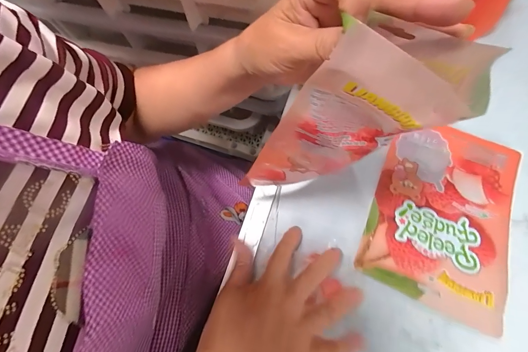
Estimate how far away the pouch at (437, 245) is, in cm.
33.4
